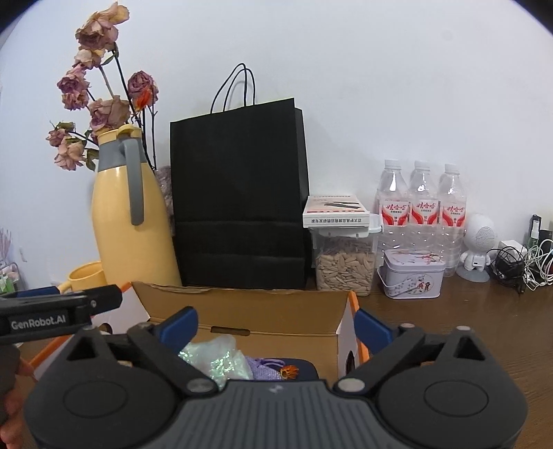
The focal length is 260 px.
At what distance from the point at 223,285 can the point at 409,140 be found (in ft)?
1.528

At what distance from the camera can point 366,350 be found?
190mm

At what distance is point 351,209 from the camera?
0.371 m

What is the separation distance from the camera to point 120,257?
1.143ft

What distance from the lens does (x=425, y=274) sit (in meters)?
0.371

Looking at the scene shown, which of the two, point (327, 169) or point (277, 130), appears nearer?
point (277, 130)

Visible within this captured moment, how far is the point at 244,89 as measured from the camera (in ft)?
1.515

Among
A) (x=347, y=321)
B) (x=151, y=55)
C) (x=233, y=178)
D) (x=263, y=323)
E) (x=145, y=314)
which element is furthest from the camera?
(x=151, y=55)

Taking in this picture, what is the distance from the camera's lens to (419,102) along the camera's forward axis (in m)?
0.390

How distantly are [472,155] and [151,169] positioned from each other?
0.623m

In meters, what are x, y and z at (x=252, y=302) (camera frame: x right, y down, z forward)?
(-0.032, 0.068, 0.323)

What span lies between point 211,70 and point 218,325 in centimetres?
52.1

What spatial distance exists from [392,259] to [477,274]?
0.226 meters

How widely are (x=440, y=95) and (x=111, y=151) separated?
61.1cm

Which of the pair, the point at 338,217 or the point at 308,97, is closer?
the point at 338,217

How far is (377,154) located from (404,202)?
0.109 meters

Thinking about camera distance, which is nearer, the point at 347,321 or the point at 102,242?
the point at 347,321

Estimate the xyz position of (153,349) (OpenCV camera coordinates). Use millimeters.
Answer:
(-39, 32, 71)

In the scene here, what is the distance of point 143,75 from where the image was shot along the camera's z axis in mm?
322

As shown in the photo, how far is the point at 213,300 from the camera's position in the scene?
1.093 ft

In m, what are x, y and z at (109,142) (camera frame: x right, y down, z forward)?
(-0.264, -0.167, 0.315)

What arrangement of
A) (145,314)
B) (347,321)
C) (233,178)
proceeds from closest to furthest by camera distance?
(347,321) < (145,314) < (233,178)

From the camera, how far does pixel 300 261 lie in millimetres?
433
